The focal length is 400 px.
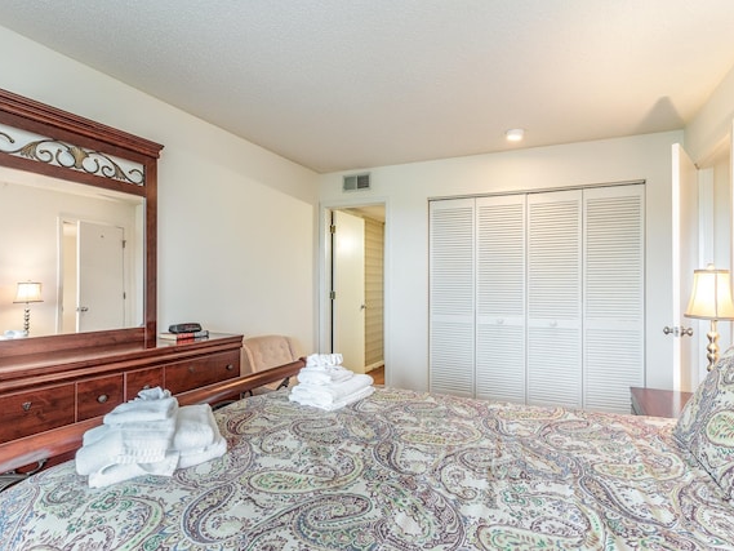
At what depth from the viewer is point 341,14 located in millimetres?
1730

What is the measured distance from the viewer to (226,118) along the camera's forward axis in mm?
2860

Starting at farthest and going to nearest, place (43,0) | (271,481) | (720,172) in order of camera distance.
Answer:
(720,172) → (43,0) → (271,481)

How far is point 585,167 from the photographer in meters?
3.23

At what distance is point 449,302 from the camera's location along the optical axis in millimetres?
3773

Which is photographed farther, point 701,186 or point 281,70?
point 701,186

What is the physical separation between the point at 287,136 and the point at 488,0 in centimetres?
194

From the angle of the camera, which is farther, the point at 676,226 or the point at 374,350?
the point at 374,350

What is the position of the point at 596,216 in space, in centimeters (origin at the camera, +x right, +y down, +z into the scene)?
(191, -49, 324)

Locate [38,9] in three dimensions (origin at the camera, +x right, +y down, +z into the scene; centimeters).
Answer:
(-140, -113, 178)

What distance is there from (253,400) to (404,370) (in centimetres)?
231

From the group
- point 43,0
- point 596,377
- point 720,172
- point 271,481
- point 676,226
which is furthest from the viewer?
point 596,377

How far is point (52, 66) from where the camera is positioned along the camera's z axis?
6.88 feet

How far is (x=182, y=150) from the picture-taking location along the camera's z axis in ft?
9.05

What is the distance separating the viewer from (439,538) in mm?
811

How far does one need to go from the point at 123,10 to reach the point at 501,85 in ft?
6.26

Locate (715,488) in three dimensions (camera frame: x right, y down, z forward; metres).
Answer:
(0.88, 0.54, 0.98)

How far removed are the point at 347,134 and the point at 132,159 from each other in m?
1.50

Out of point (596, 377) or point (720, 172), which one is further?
point (596, 377)

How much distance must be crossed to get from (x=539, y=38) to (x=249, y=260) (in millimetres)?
2506

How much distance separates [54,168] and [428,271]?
2825 millimetres

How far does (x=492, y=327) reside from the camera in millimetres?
3598

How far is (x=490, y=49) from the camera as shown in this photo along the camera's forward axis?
196cm
